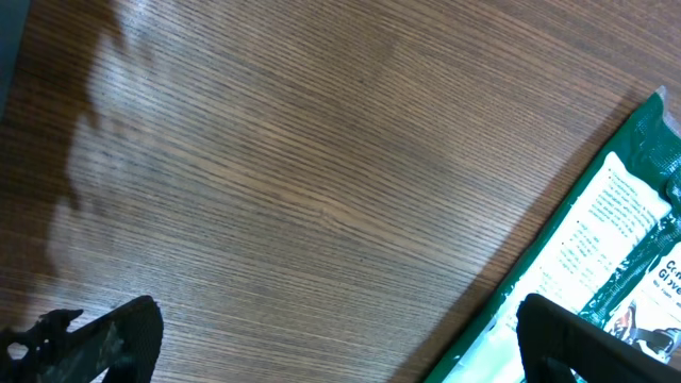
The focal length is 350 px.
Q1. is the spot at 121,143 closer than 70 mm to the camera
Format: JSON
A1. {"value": false}

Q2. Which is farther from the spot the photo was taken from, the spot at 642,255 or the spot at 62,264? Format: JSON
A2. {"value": "spot at 642,255"}

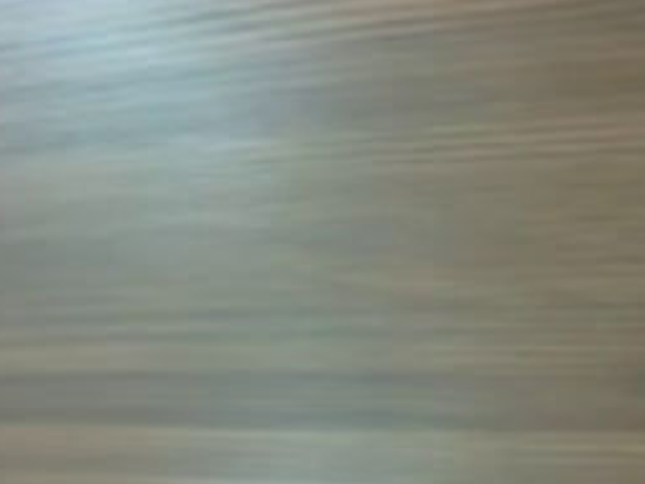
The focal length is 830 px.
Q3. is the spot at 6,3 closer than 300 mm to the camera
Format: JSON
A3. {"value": true}

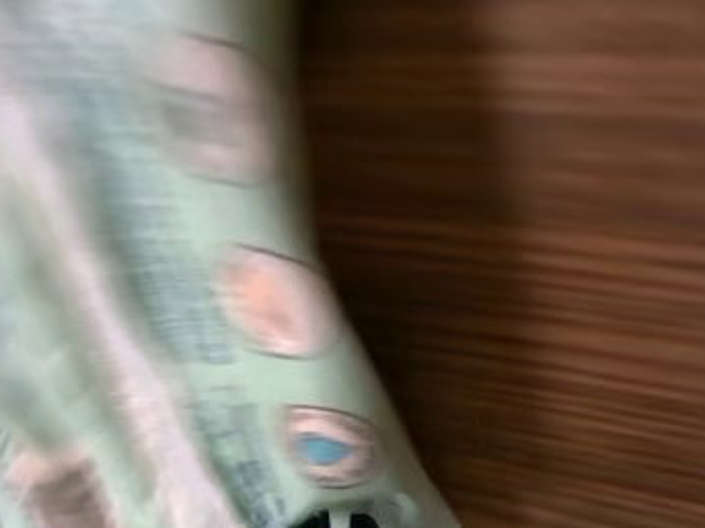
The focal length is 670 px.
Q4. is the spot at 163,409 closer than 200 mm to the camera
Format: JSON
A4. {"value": true}

